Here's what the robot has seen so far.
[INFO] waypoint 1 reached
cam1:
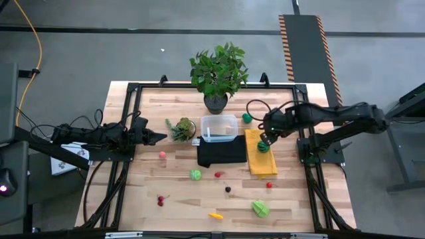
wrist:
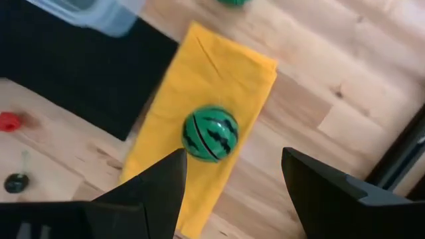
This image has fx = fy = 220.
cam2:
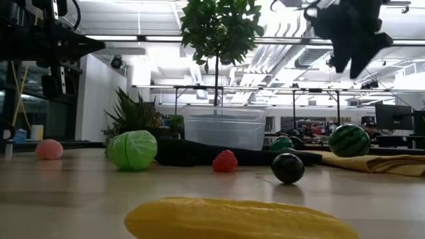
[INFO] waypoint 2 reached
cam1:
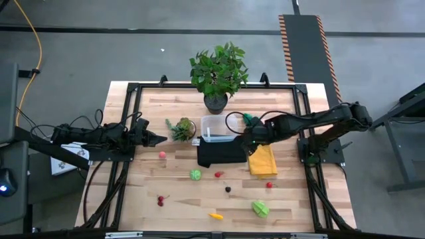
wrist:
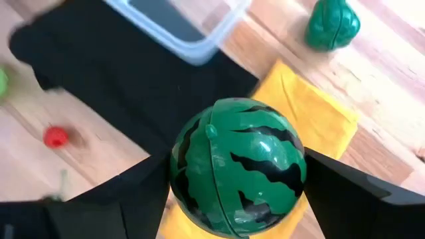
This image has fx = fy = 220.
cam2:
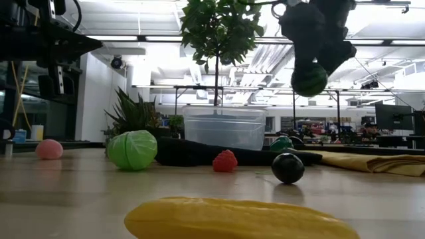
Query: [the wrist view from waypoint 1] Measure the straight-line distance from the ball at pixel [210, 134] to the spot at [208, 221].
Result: 14.3 centimetres
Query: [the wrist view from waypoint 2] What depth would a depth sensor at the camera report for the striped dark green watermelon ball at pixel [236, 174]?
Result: 7.5 centimetres
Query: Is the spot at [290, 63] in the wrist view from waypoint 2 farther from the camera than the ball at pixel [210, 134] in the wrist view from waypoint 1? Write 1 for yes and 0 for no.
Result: 1
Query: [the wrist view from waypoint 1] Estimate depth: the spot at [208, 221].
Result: 28.5 centimetres
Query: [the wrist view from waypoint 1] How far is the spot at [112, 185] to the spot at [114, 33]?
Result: 19.4 centimetres
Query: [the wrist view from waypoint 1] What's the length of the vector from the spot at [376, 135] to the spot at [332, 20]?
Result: 15.1 centimetres
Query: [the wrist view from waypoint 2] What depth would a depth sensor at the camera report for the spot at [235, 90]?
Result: 24.0 centimetres
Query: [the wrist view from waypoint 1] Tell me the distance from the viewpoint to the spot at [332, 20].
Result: 25.1 centimetres
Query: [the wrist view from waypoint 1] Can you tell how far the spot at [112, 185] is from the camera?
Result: 28.9 centimetres
